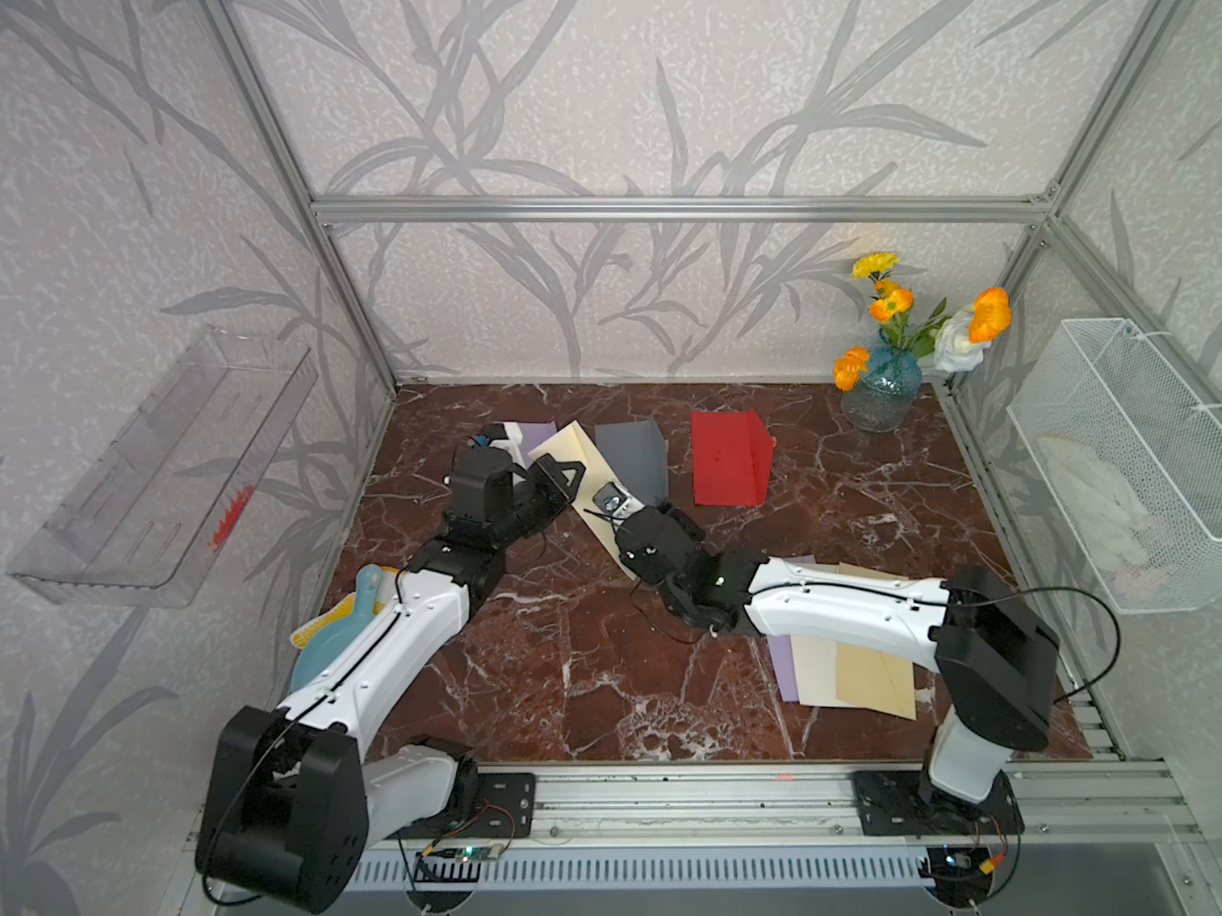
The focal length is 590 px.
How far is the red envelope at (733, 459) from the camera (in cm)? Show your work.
True size ≈ 14.7 cm
Edge pixels: (693, 461), (773, 457)
Size in pixels = sqrt((773 - 693)^2 + (461 - 457)^2) = 80 px
Distance from the camera = focal length * true size / size in pixels = 590 * 14.7 / 80 = 108.4 cm
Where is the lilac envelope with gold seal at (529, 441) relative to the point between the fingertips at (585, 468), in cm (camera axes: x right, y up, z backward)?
-7.1, 3.8, 3.4
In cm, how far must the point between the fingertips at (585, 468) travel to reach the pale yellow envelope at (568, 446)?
4.5
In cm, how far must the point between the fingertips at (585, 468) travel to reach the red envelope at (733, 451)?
38.8
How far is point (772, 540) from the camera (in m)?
1.00
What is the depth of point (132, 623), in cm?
66.1
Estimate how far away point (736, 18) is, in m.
0.78
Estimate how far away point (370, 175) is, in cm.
93.4
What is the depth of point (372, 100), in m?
0.85
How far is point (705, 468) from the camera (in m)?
1.10
